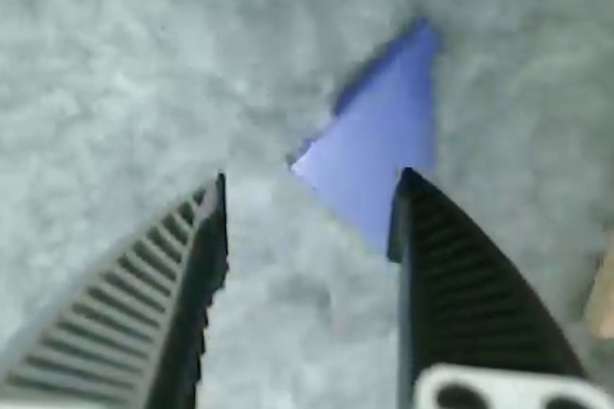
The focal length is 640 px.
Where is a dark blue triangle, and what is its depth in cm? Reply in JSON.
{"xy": [378, 130], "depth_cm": 14.4}
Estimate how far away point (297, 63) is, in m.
0.143
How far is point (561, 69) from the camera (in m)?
0.142
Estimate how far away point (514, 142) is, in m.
0.151
